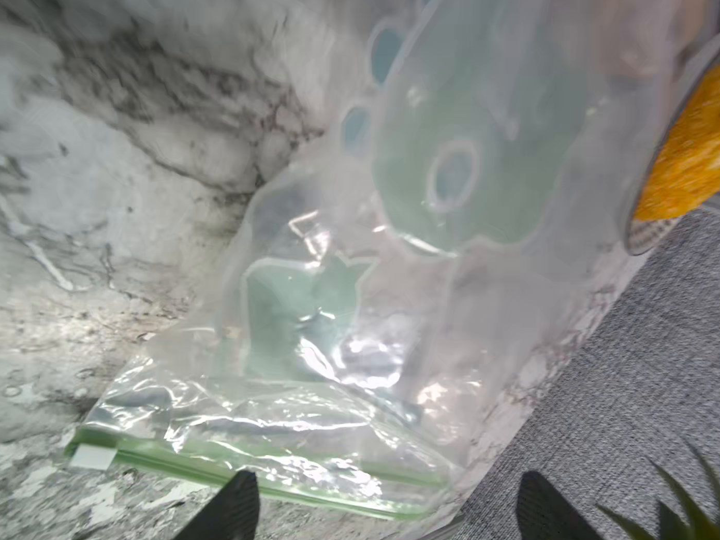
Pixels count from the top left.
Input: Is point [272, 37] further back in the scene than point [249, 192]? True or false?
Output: False.
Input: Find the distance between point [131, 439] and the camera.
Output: ~17.4 cm.
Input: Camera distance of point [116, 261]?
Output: ~13.8 cm.
